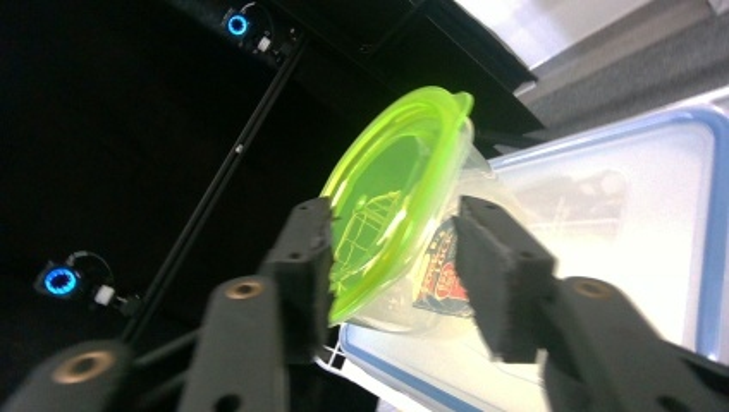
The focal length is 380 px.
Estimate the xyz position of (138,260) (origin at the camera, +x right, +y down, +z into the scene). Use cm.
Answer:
(-60.0, 14.5, 99.0)

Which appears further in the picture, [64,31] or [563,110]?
[563,110]

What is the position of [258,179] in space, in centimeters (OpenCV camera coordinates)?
(-33.1, -8.3, 118.0)

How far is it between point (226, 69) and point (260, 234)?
1.718 feet

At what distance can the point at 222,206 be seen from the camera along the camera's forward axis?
3.675 feet

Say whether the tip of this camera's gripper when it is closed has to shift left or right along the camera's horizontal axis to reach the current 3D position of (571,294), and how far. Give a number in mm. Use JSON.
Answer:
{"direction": "right", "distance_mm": 30}

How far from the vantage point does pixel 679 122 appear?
0.132 m

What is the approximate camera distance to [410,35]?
112.0 centimetres

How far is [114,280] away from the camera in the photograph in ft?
3.138

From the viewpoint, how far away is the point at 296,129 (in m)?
1.255

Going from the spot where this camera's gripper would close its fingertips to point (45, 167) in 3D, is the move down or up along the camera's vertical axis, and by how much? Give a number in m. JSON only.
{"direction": "up", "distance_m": 0.101}

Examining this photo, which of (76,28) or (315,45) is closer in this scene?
(76,28)

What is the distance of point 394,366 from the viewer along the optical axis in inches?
7.36

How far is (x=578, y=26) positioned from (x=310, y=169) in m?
1.230

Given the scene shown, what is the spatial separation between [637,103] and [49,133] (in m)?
1.744

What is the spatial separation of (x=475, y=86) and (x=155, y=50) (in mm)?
982

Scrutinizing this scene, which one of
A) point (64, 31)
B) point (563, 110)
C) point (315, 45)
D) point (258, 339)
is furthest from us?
point (563, 110)

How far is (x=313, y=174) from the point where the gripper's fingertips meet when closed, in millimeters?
1176

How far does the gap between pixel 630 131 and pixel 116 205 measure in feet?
3.701

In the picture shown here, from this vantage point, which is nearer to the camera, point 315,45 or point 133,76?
point 133,76

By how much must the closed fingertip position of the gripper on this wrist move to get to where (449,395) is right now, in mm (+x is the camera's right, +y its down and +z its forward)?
(26, 71, 40)

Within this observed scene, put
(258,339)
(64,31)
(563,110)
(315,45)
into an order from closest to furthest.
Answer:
(258,339), (64,31), (315,45), (563,110)

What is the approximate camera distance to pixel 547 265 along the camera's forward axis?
7.3 centimetres

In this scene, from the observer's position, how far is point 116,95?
1000 mm

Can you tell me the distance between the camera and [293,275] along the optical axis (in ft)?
0.261

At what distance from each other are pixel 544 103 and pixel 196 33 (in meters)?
1.375

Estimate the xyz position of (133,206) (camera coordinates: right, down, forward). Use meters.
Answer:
(-0.620, 0.003, 0.999)
